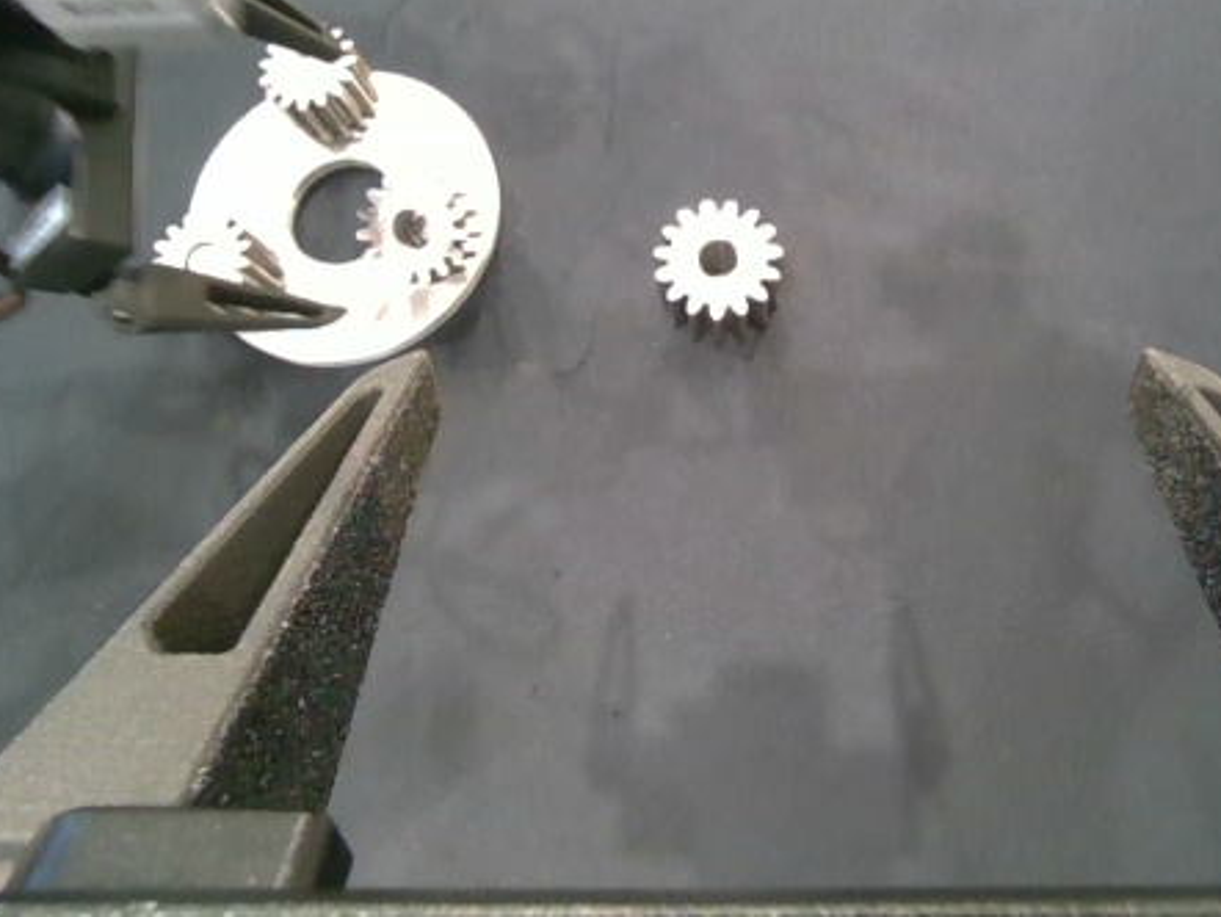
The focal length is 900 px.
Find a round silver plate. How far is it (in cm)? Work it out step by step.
Position in the image: (421, 142)
Endpoints: (271, 250), (494, 167)
Size in the image = sqrt((494 - 271)^2 + (250 - 167)^2) = 238 px
Physical size: about 10.2 cm
Depth = focal length * physical size / size in the image = 900 * 10.2 / 238 = 38.6 cm
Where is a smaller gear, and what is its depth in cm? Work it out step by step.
Position in the image: (421, 230)
Endpoints: (369, 198), (471, 258)
Size in the image = sqrt((471 - 369)^2 + (258 - 198)^2) = 118 px
Physical size: about 5.3 cm
Depth = focal length * physical size / size in the image = 900 * 5.3 / 118 = 40.4 cm
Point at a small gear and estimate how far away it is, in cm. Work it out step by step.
Position in the image: (722, 255)
Endpoints: (711, 329), (725, 203)
Size in the image = sqrt((725 - 711)^2 + (329 - 203)^2) = 127 px
Physical size: about 5.0 cm
Depth = focal length * physical size / size in the image = 900 * 5.0 / 127 = 35.4 cm
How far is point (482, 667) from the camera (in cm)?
34.8
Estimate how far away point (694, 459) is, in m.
0.361
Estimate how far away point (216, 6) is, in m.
0.227
